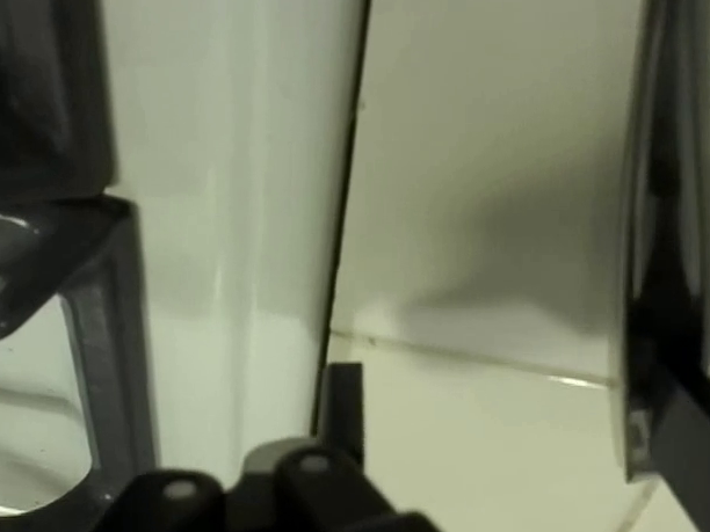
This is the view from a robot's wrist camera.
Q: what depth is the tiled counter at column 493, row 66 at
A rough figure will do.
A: 14 cm
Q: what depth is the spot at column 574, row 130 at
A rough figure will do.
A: 14 cm
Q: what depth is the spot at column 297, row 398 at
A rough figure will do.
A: 21 cm
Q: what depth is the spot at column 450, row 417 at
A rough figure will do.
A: 20 cm
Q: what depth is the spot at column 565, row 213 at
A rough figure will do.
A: 16 cm
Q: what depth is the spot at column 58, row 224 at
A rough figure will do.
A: 18 cm
